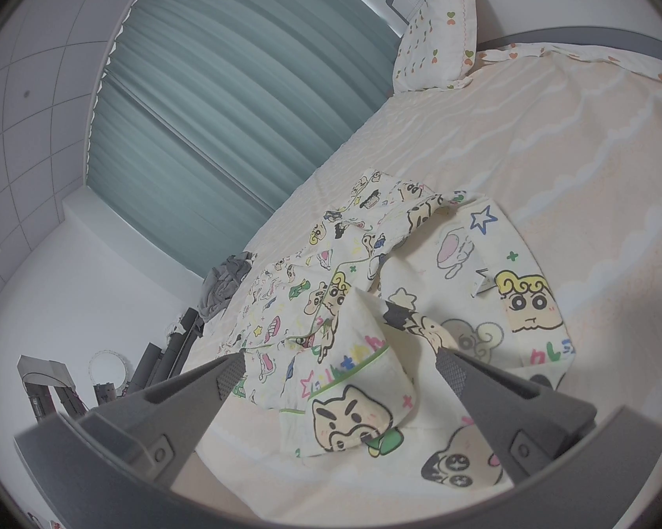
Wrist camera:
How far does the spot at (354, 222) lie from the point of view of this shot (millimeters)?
315 millimeters.

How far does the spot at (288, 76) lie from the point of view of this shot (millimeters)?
1054 millimeters.

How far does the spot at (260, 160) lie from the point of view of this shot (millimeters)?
1476 millimeters.

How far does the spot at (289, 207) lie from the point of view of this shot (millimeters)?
1051 millimeters.

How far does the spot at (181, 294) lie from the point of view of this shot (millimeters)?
2261 millimeters.

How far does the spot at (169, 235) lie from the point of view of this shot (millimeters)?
2043 millimeters.

